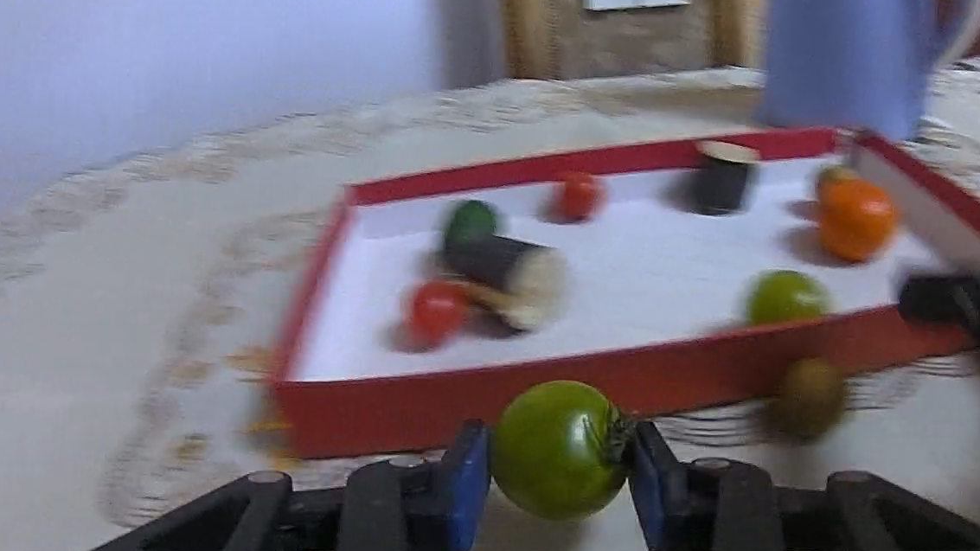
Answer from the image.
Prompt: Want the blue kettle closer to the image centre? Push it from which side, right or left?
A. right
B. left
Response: A

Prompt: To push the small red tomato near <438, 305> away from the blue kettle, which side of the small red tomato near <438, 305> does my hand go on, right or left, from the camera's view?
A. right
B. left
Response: A

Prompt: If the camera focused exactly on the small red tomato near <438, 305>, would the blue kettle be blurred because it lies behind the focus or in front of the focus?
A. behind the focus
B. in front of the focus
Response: A

